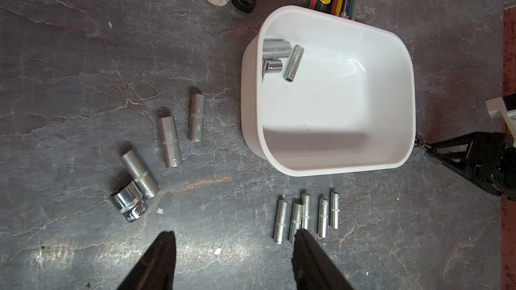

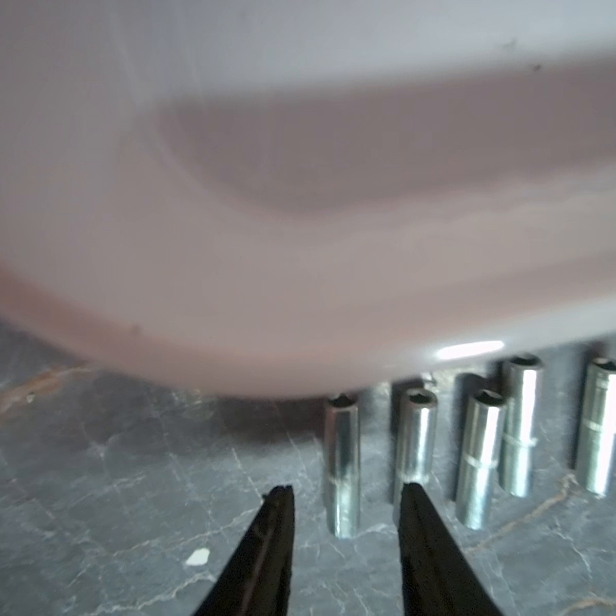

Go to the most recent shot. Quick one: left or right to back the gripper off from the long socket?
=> left
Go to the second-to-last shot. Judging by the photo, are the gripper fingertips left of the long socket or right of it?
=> right
